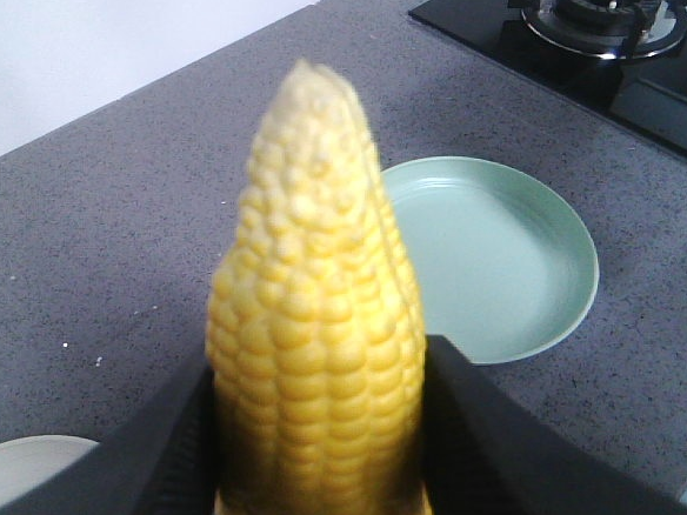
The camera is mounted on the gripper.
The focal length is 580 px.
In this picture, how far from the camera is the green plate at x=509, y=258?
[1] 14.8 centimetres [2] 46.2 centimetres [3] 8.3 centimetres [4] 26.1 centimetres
2

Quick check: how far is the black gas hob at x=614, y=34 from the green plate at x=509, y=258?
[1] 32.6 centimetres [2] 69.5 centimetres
1

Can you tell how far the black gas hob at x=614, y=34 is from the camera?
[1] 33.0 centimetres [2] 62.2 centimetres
2

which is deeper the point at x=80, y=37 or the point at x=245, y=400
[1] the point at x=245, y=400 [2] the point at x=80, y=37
2

